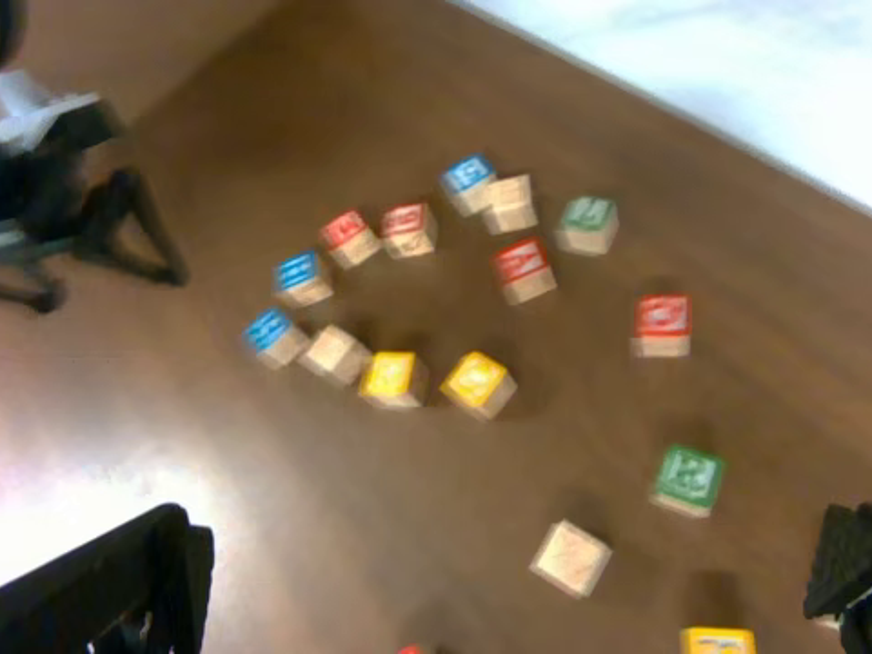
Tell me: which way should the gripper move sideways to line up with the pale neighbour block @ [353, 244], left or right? Left.
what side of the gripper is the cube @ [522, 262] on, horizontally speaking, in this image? Right.
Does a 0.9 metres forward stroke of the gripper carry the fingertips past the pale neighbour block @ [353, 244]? Yep.
